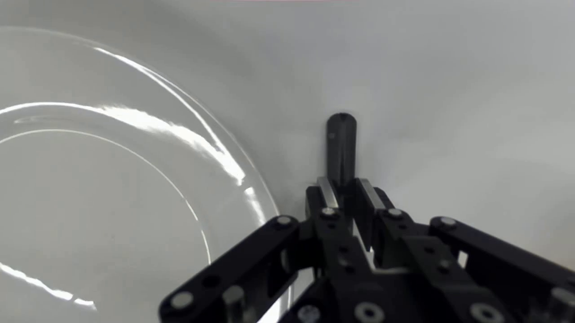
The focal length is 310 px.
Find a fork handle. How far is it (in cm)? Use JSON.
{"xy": [342, 146], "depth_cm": 16.1}
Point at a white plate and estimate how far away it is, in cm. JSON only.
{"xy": [112, 215], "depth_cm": 18.1}
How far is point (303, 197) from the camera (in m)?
0.173
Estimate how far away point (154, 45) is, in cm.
16.0
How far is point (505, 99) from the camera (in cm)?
15.7
